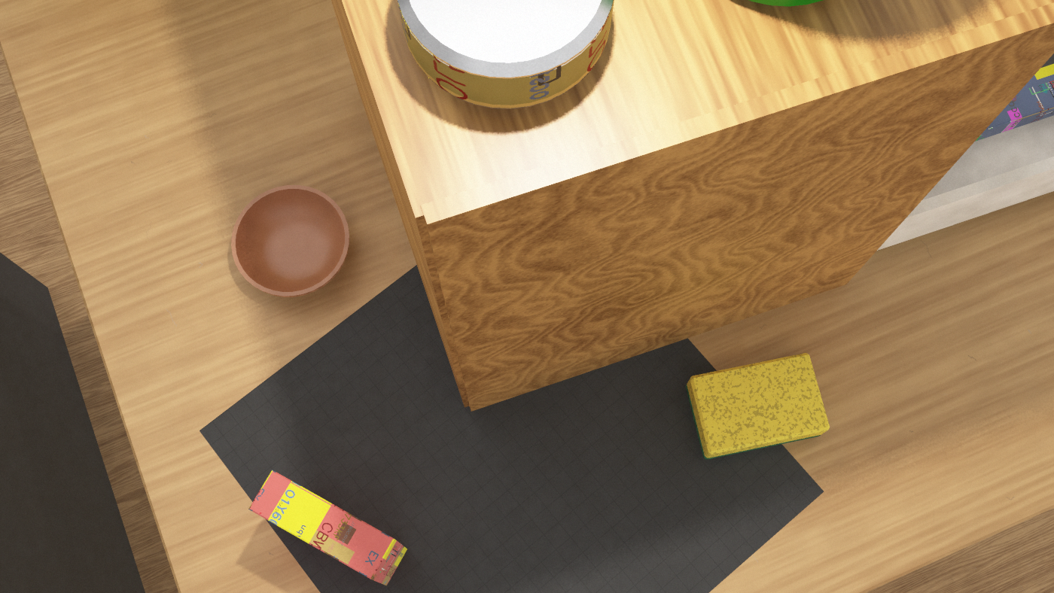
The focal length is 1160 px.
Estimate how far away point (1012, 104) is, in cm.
85.4
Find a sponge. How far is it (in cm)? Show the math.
Position in the image: (756, 405)
Opposite edges: (693, 419), (819, 392)
Apparent size = √((819 - 693)² + (419 - 392)²) = 129 px
True size ≈ 8.8 cm
Distance = focal length × true size / apparent size = 1160 × 8.8 / 129 = 79.1 cm
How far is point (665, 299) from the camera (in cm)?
70.1
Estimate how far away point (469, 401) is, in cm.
78.6
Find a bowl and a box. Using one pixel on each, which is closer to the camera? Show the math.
Bowl: at (290, 241), depth ≈ 85.2 cm
Box: at (328, 528), depth ≈ 71.5 cm
Depths: 71.5 < 85.2
Answer: box
